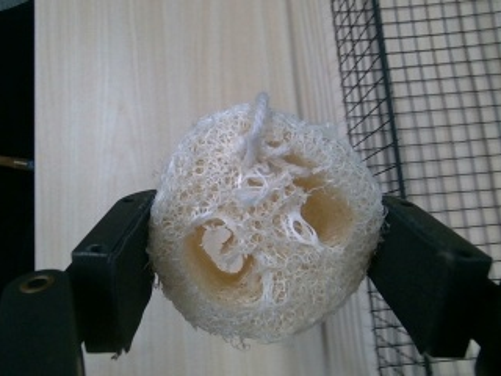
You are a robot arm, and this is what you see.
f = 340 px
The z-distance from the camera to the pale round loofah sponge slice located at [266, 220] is 7.2 centimetres.
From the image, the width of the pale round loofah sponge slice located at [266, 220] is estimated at 4.9 centimetres.
